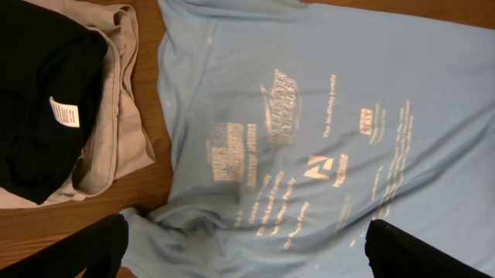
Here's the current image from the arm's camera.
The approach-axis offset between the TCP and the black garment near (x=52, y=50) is 0.218 meters.
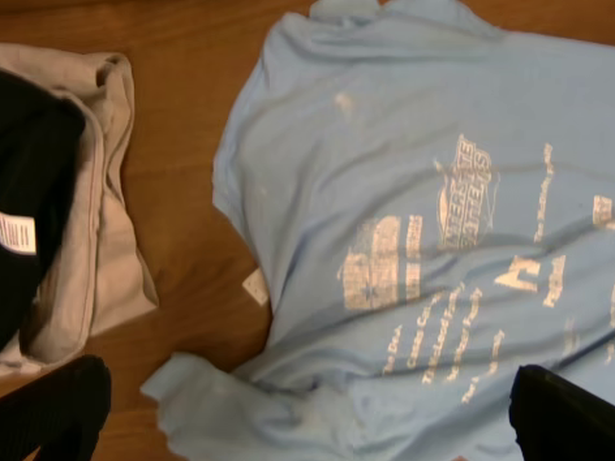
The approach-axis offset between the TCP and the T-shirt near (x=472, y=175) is 0.315 meters.
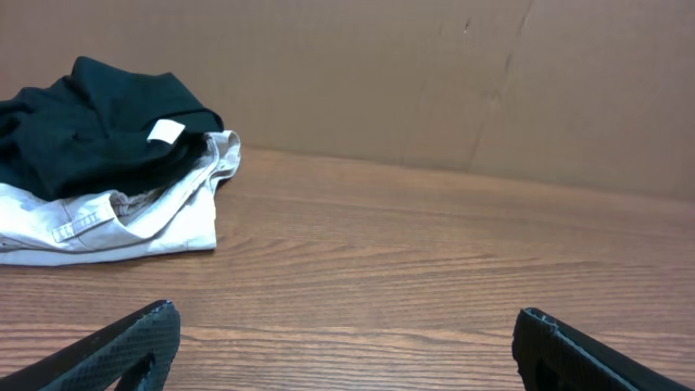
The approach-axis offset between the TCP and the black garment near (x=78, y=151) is 0.202 meters.
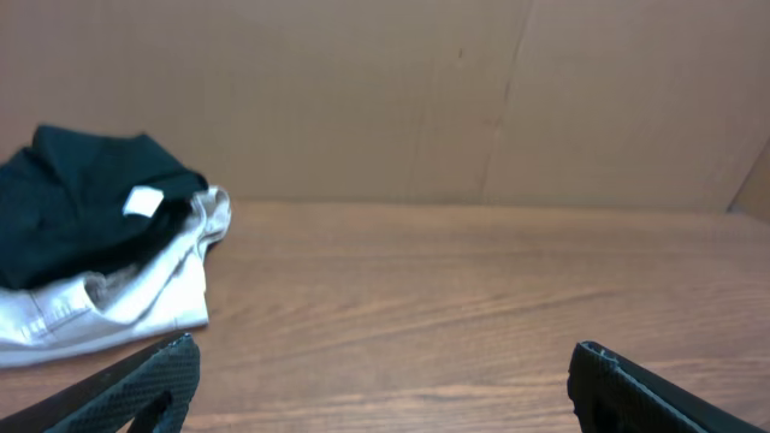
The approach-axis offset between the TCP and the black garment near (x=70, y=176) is 0.294 meters.
